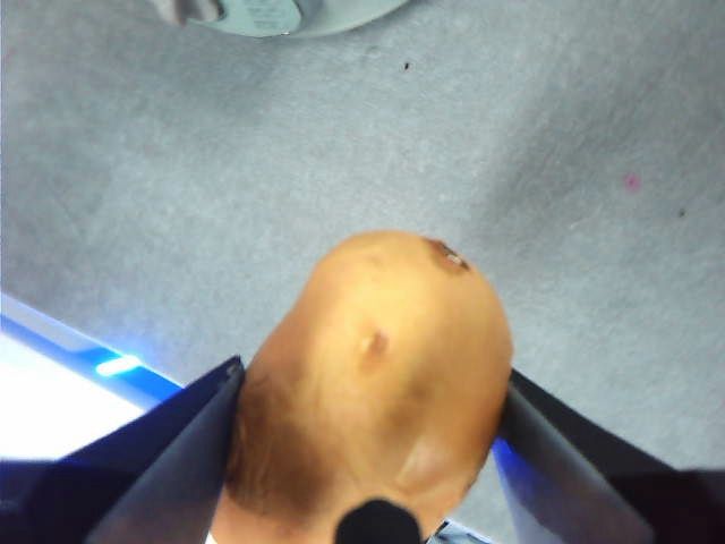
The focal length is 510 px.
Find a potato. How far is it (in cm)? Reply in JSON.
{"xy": [370, 399], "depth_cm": 8.9}
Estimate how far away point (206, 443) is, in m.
0.102
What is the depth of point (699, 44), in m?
0.319
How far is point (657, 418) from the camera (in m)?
0.342
